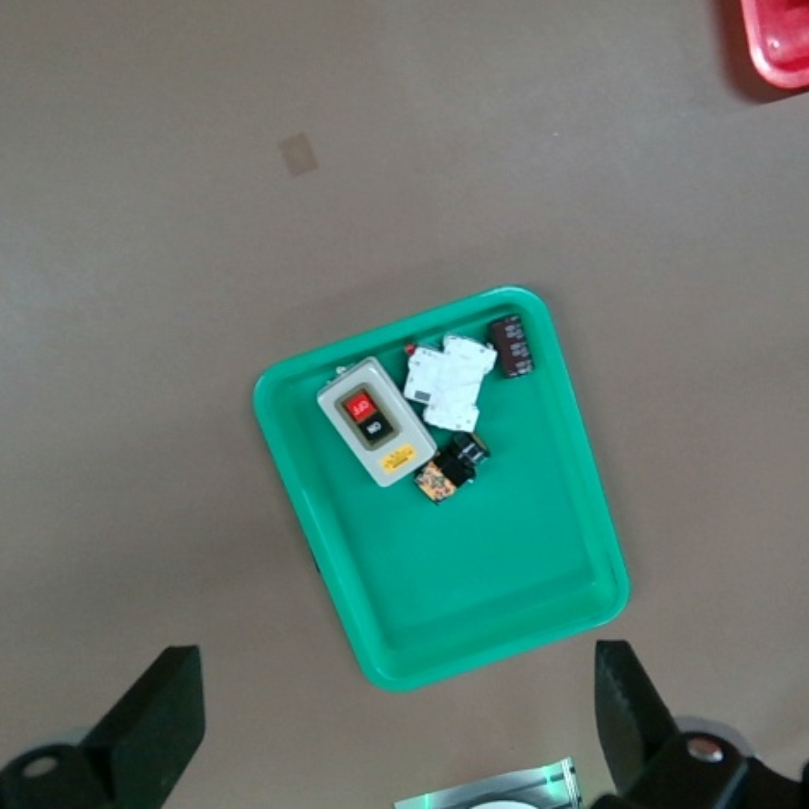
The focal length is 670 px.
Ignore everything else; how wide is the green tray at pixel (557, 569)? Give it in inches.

10.2 in.

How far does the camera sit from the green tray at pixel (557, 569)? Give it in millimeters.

630 mm.

